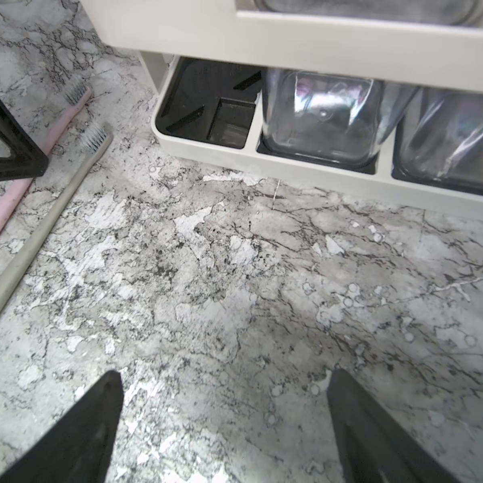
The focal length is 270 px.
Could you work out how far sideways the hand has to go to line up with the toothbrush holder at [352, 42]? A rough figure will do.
4 cm right

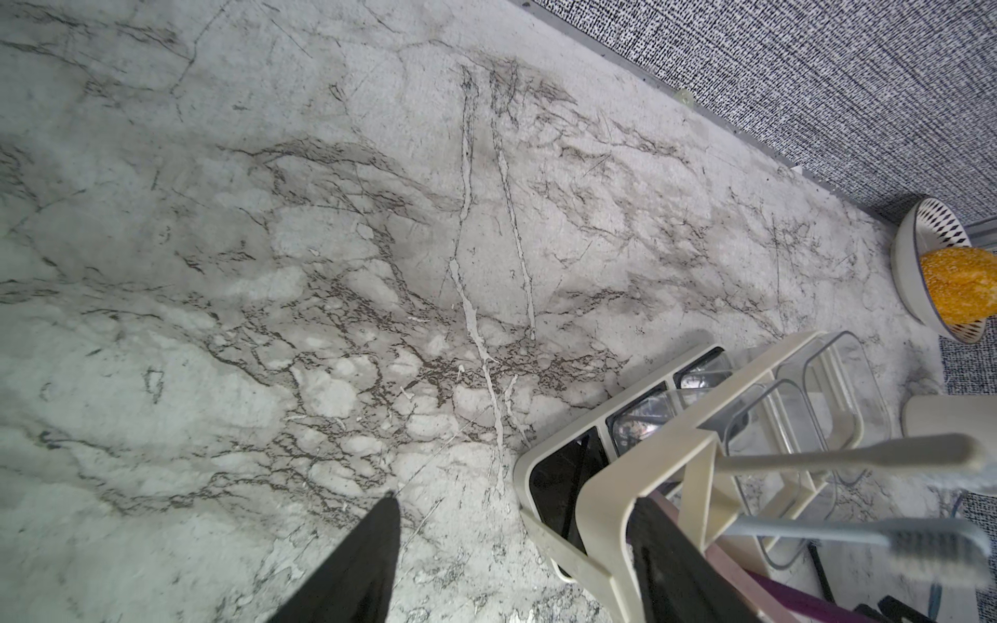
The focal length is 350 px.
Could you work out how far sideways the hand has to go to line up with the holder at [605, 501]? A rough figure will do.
4 cm right

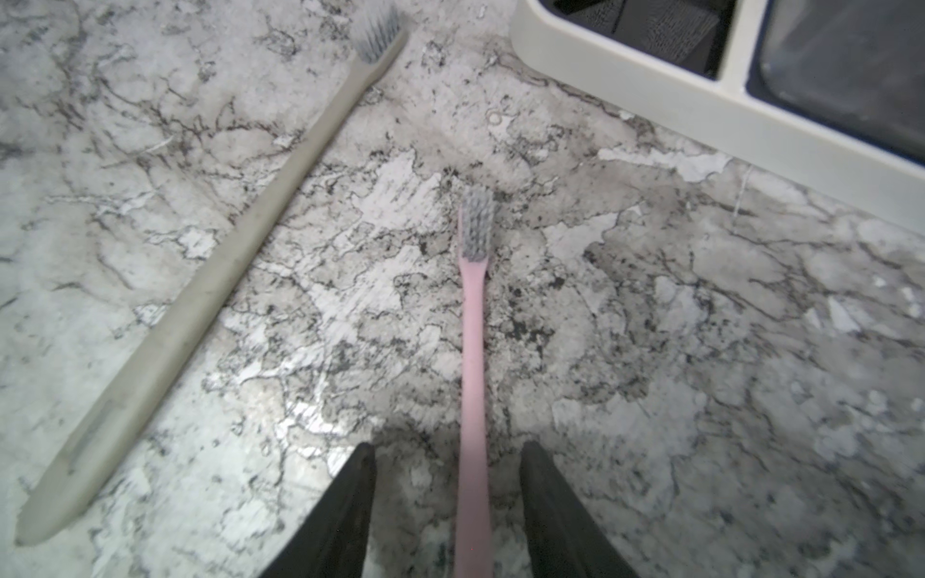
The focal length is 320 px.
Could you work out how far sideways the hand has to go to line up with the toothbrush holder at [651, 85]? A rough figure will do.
6 cm right

